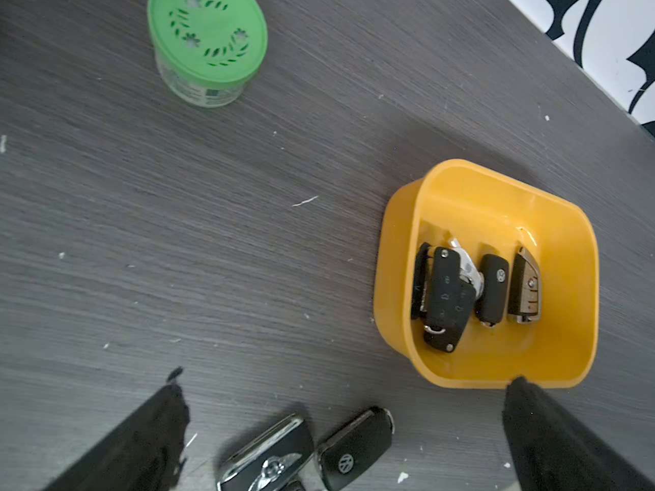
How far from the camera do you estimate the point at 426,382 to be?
1.075 ft

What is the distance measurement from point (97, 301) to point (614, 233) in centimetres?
62.5

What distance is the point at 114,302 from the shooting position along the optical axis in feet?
0.739

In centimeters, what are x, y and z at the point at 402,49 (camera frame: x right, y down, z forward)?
(7.7, -18.7, 32.8)

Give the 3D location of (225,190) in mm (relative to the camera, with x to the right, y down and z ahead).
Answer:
(-75, -39, 254)

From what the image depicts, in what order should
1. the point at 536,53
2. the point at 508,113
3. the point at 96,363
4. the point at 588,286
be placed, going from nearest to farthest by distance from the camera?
the point at 96,363 → the point at 588,286 → the point at 508,113 → the point at 536,53

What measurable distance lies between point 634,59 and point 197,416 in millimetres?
693

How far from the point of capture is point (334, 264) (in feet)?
0.953

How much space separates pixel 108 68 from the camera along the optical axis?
0.223 metres

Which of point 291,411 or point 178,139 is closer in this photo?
point 178,139

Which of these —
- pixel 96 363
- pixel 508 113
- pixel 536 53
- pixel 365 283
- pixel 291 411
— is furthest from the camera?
pixel 536 53

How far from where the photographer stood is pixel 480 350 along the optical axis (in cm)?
34.9

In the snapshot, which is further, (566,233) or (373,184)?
(566,233)

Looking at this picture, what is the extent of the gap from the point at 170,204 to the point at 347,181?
14.2 centimetres

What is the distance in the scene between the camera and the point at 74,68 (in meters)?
0.215

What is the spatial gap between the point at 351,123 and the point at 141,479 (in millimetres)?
272

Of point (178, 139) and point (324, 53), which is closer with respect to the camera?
point (178, 139)

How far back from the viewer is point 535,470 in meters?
0.090

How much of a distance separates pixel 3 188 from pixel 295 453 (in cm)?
24.2

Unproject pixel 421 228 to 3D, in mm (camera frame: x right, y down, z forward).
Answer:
(90, -16, 322)

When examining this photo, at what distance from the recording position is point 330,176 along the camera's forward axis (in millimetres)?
290

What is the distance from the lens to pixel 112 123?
0.224 metres
